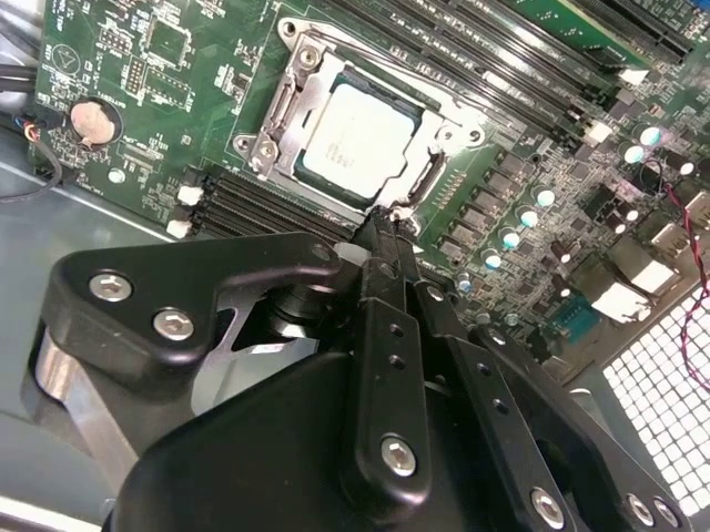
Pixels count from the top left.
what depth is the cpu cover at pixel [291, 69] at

7.4 inches

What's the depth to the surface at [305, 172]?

8.4 inches

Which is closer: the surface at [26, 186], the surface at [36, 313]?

the surface at [36, 313]

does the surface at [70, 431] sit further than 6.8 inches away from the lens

no

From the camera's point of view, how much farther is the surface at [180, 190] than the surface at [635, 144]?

1.3 inches

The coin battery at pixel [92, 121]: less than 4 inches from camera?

no

